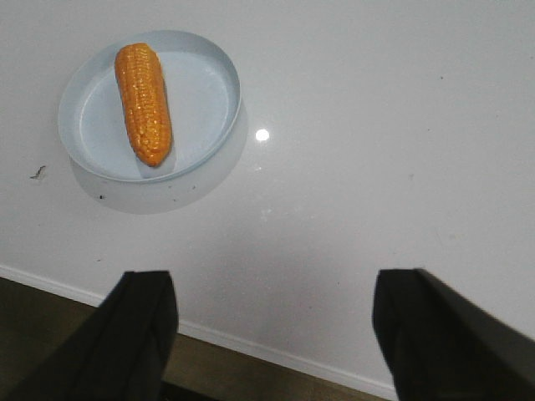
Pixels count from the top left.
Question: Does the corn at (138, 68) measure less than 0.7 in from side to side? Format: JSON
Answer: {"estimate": false}

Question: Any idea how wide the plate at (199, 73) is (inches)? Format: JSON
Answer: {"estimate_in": 7.2}

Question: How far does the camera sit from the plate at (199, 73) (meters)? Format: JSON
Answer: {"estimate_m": 0.445}

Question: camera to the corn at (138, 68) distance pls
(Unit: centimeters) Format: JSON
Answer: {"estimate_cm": 39.7}

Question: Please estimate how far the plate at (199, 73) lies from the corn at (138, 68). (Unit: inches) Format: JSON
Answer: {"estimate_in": 2.8}

